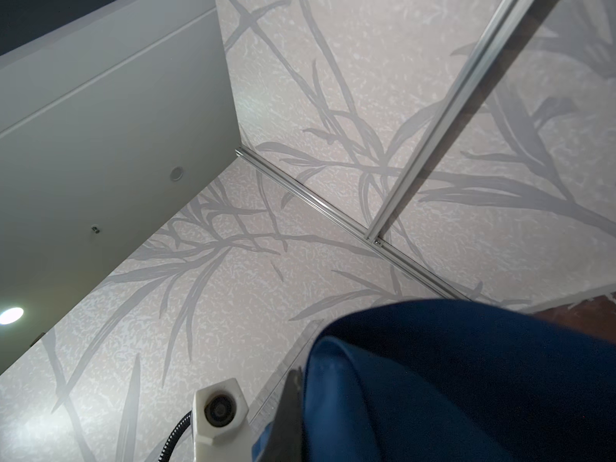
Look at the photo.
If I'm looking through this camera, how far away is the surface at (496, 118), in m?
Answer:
0.421 m.
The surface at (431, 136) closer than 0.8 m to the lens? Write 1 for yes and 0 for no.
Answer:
1
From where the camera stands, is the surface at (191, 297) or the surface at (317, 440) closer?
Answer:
The surface at (317, 440).
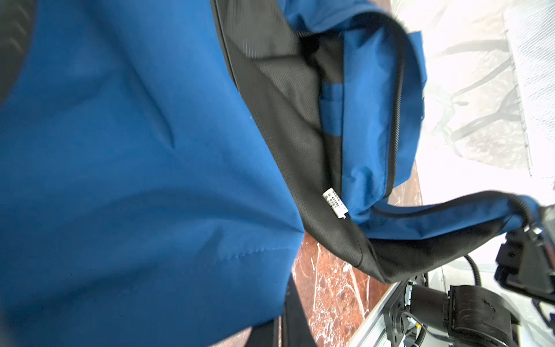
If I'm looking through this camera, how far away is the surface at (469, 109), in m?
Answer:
0.532 m.
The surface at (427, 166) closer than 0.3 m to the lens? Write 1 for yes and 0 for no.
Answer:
0
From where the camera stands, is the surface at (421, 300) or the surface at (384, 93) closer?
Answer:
The surface at (384, 93).
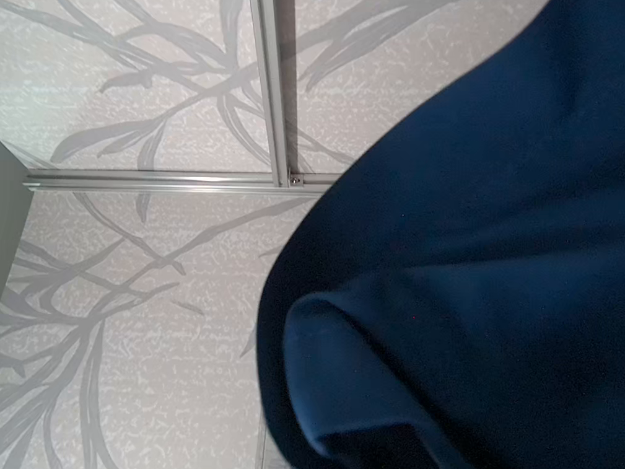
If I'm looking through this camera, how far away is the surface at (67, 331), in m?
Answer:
0.772 m.
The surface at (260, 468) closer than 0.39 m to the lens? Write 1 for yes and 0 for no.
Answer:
0
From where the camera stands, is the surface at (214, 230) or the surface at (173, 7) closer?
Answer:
The surface at (173, 7).
